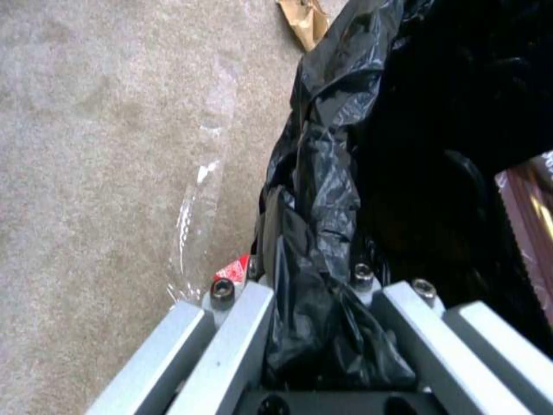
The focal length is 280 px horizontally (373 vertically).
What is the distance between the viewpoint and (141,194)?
0.39 meters

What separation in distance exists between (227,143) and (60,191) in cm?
23.2

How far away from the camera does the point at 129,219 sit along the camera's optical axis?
1.209 feet

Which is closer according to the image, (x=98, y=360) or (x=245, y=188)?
(x=98, y=360)

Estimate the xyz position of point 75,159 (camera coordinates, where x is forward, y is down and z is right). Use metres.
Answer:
(0.365, -0.045, -0.262)

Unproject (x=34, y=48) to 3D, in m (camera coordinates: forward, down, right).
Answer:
(0.388, -0.164, -0.334)

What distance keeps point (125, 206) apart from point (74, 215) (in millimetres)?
57

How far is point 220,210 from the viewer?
0.42 meters

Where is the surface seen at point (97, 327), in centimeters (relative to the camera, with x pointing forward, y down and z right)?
(31.7, 10.3, -20.2)

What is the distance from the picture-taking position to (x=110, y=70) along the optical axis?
42.6 centimetres

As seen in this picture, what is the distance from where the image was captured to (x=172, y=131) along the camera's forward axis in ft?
1.43

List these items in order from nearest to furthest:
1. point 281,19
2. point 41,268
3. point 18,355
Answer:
point 18,355
point 41,268
point 281,19

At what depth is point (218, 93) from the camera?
19.56 inches

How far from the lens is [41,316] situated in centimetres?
30.0

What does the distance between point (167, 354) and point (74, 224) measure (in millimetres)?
352

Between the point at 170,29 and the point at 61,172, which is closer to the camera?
the point at 61,172

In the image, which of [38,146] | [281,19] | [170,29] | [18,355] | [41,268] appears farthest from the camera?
[281,19]

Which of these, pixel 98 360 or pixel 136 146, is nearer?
pixel 98 360

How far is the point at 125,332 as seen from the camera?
1.071 ft

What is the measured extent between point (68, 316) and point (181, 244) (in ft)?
0.45

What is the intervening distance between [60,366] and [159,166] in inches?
8.38

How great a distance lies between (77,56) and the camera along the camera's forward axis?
0.41 metres

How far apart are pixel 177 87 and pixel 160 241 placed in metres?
0.20
